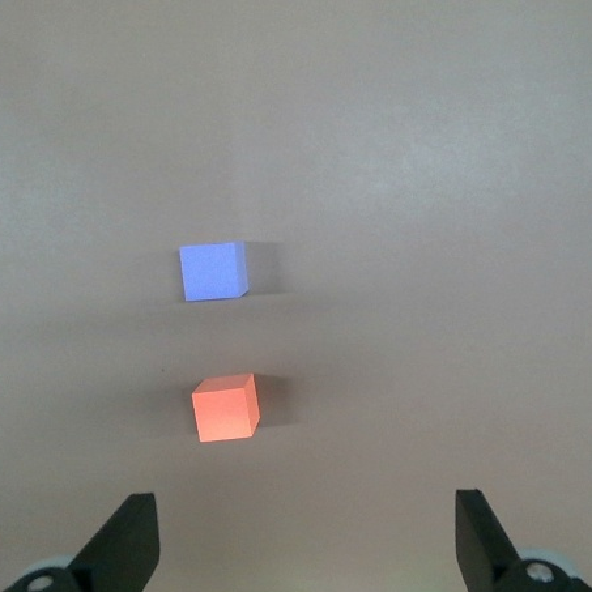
**So in this frame, is the blue block at (213, 268) off to the left or the right of the gripper?**
Left.

**Measured from the camera's view, what's the offset of the orange block at (225, 401) from the blue block at (213, 268) in left/right, up/down and forward/back? Report lengths in cm.**
0.6 centimetres to the right, 15.0 centimetres down and 3.1 centimetres forward.

